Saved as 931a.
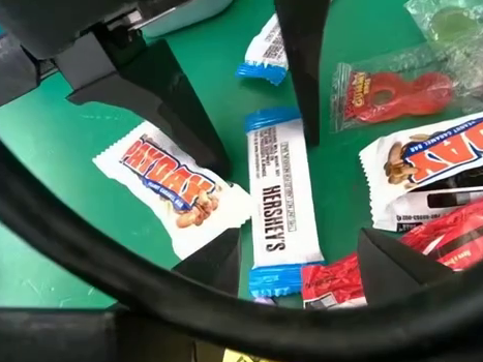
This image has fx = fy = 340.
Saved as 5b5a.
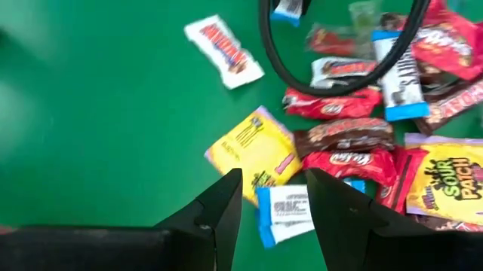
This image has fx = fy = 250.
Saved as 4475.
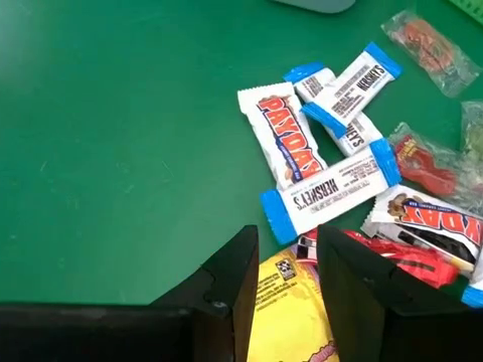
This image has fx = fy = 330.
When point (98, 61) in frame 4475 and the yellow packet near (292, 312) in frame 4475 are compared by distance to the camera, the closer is the yellow packet near (292, 312) in frame 4475.
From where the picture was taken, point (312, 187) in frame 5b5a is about 9.4 cm away.
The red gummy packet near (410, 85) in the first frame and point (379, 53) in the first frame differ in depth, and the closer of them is the red gummy packet near (410, 85) in the first frame.
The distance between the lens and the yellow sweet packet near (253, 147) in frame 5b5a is 23.8 cm.
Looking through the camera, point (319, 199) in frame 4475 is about 20.4 cm away.
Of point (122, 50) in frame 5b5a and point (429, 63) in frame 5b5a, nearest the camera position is point (429, 63) in frame 5b5a.
